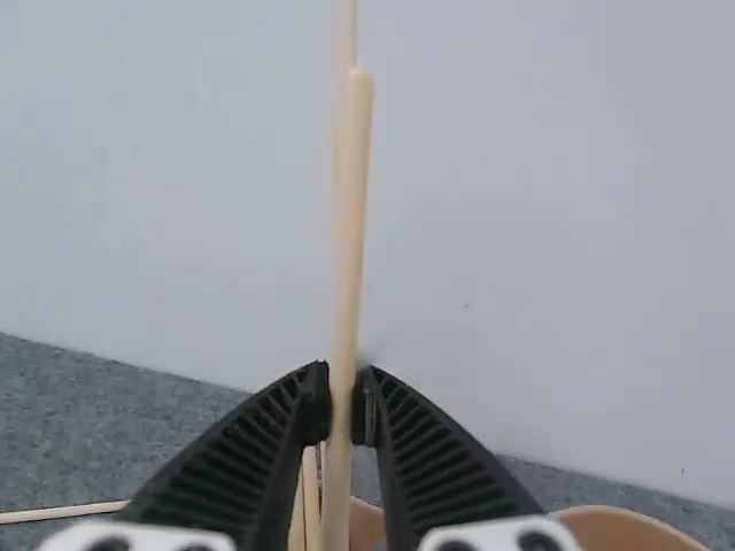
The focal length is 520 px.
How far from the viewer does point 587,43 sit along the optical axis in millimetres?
318

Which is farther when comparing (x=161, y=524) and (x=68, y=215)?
(x=68, y=215)

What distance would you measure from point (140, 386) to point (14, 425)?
0.289 ft

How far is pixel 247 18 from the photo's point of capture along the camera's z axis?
0.328 metres

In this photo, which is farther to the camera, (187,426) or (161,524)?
(187,426)

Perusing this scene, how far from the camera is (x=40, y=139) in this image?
0.372 m

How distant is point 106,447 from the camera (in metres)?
0.363

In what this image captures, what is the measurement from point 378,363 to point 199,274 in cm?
16.0

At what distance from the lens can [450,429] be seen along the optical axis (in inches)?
3.92

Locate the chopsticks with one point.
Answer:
(346, 230)

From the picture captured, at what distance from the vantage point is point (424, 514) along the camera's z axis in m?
0.082

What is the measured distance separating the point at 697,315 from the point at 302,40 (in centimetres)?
34.4

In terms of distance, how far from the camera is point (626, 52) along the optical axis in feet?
1.046

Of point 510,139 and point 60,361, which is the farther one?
point 60,361

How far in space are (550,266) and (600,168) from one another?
7.7 cm

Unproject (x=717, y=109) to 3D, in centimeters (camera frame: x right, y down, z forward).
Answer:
(21.4, -10.6, 32.8)

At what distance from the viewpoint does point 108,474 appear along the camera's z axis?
34.4cm

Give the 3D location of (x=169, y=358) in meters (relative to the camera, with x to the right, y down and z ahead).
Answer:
(-0.178, 0.070, 0.442)
